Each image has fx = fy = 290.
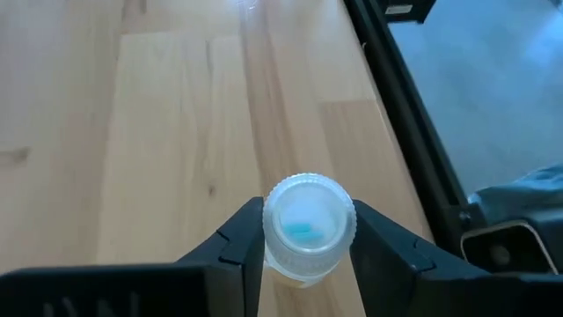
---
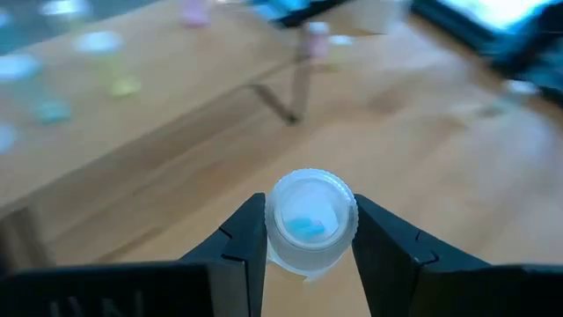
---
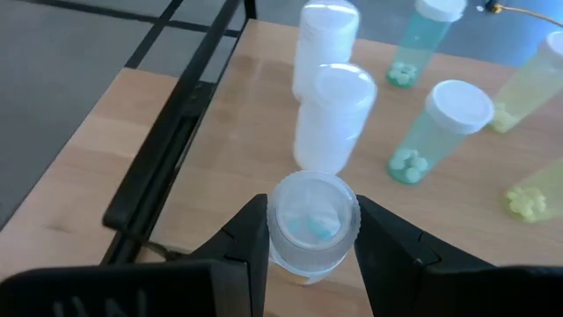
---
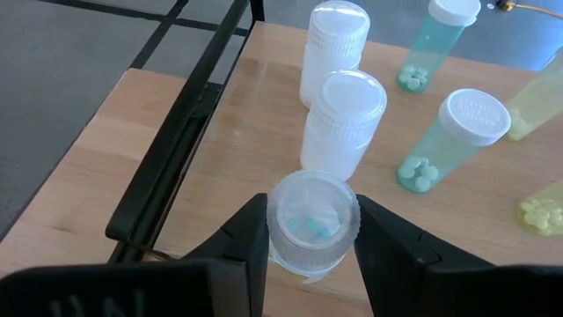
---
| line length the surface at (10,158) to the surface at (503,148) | 1.74 m |
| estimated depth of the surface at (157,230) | 0.15 m |
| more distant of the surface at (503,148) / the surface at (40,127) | The surface at (40,127) |
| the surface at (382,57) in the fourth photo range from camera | 0.22 m |
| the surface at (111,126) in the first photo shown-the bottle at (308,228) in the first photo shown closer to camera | The bottle at (308,228) in the first photo shown |
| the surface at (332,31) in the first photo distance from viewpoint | 0.24 m |
